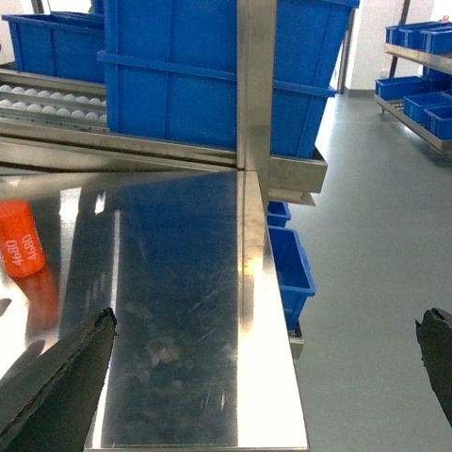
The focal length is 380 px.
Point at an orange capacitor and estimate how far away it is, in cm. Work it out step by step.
Position in the image: (9, 218)
Edge pixels: (3, 201), (28, 275)
Apparent size = sqrt((28 - 3)^2 + (275 - 201)^2) = 78 px
Actual size ≈ 9.1 cm
Distance = focal length * actual size / apparent size = 380 * 9.1 / 78 = 44.3 cm
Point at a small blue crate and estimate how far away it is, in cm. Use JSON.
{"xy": [285, 239], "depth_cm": 131.8}
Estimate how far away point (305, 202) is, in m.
0.865
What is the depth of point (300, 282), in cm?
114.4
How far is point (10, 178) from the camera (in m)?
0.730
